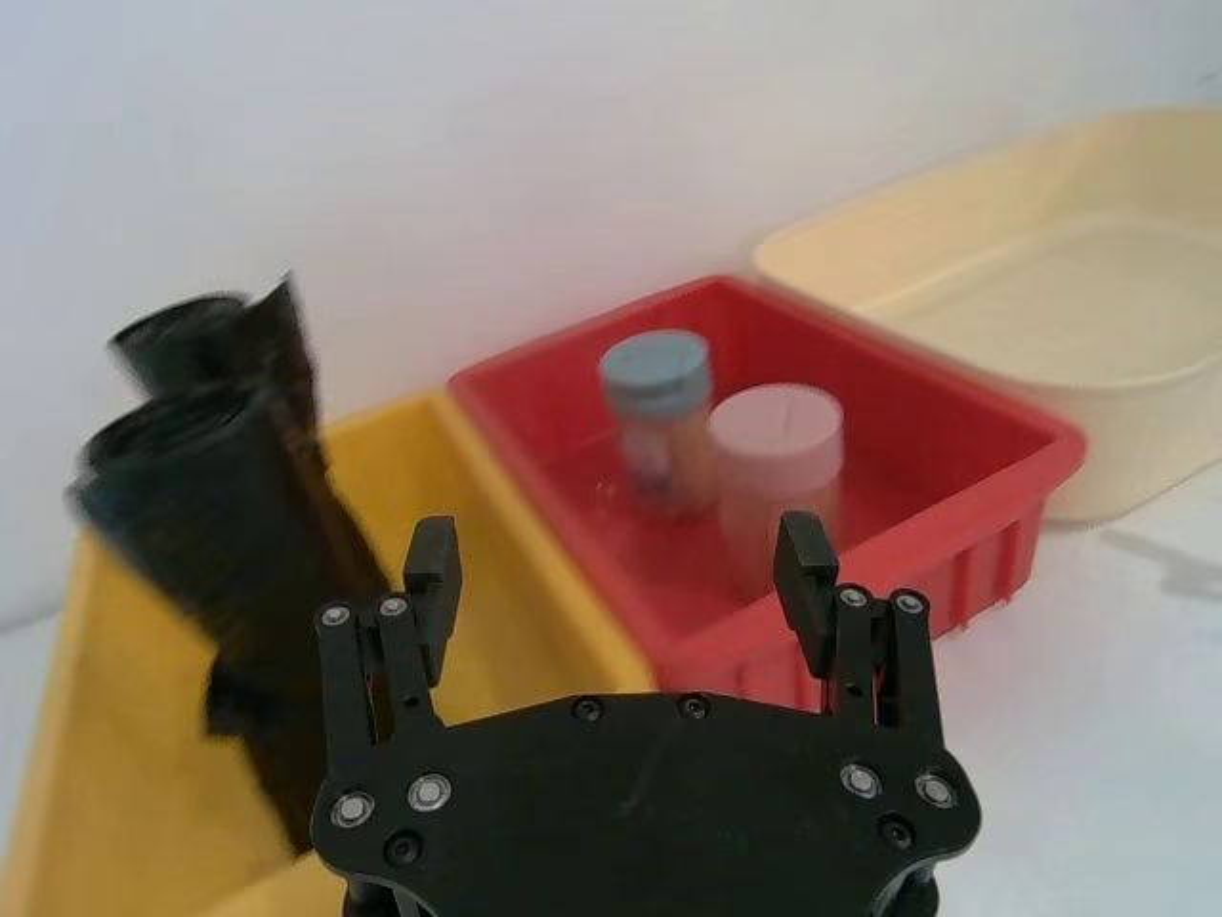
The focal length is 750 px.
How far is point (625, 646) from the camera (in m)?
0.25
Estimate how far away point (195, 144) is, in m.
0.34
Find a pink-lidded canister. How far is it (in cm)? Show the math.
Position in the image: (795, 444)
Edges: (720, 495), (838, 481)
Span in pixels = √((838 − 720)² + (495 − 481)²) = 119 px
Real span ≈ 5.0 cm
Depth = focal length × real span ÷ span in pixels = 750 × 5.0 ÷ 119 = 31.5 cm
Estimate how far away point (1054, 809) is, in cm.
24.5
